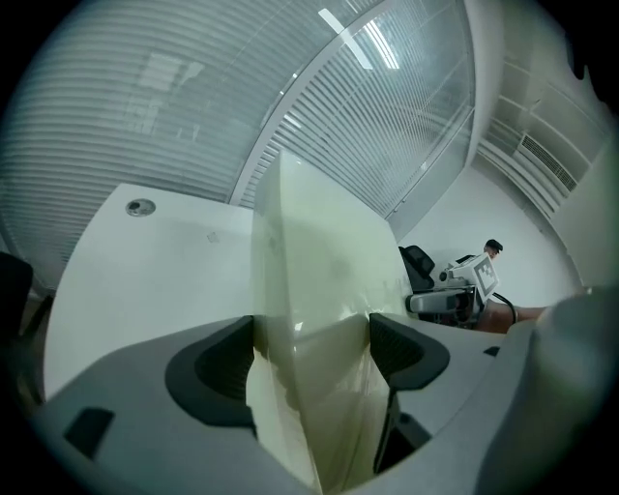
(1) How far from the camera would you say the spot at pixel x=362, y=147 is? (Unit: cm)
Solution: ~51.9 cm.
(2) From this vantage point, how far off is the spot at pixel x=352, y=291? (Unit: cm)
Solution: ~9.6 cm.
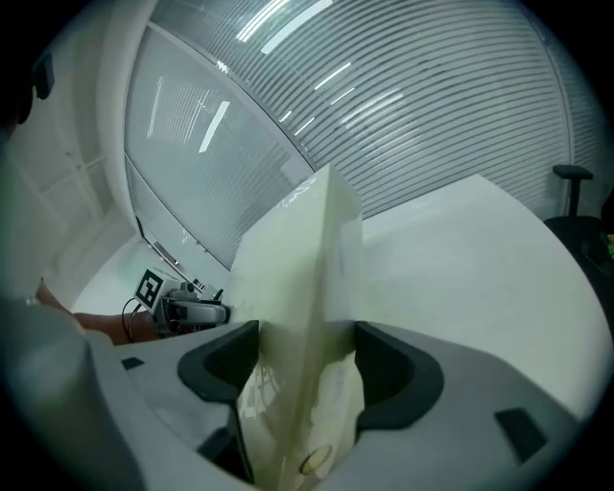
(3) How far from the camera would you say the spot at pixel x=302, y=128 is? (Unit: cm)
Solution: ~38.0 cm.
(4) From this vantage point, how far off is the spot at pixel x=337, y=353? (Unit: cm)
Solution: ~7.9 cm.
